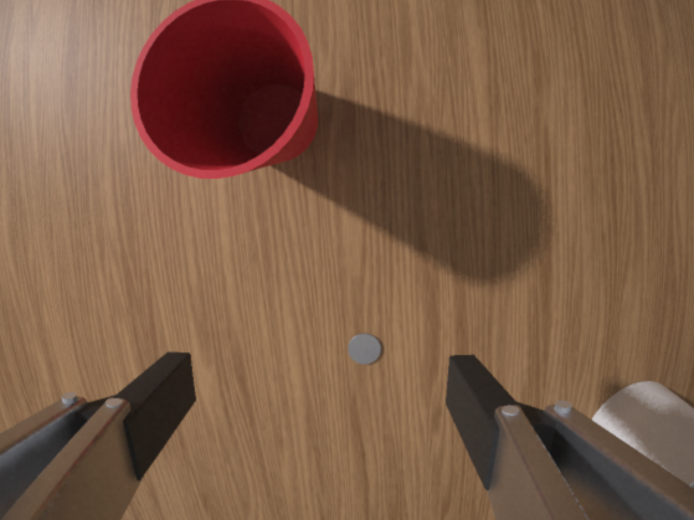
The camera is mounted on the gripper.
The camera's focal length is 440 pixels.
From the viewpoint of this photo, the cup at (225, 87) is 8.1 inches away.
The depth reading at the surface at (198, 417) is 10.8 inches.
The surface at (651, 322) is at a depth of 9.8 inches.
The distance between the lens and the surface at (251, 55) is 7.4 inches.
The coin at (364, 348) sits 10.2 inches from the camera.
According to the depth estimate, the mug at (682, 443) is 7.2 inches from the camera.
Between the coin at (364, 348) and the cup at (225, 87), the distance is 6.5 inches.
